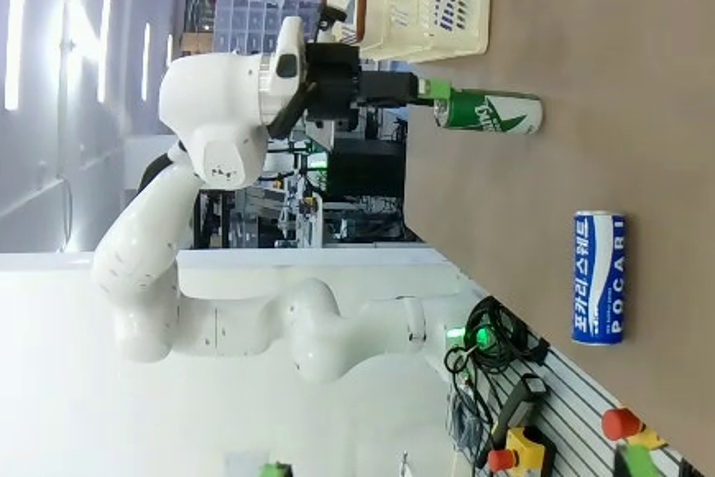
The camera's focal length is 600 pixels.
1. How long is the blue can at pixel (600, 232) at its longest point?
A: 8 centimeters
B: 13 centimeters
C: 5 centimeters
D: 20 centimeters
B: 13 centimeters
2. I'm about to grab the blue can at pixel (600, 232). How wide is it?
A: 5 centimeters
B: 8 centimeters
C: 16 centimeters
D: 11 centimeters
A: 5 centimeters
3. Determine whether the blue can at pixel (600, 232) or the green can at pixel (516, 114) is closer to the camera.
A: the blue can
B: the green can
A: the blue can
